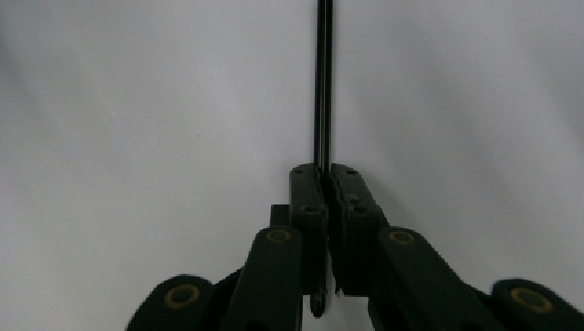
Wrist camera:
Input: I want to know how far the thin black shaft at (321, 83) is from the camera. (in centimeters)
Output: Approx. 10.9 cm.
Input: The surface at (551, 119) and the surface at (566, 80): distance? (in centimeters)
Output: Approx. 1.4 cm.
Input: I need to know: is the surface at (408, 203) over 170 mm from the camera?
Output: No.
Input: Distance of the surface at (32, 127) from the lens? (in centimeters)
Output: Approx. 11.6 cm.
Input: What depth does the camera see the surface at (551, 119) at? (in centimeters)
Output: Approx. 10.4 cm.
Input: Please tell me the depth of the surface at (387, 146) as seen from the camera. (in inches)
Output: Approx. 4.2 in.
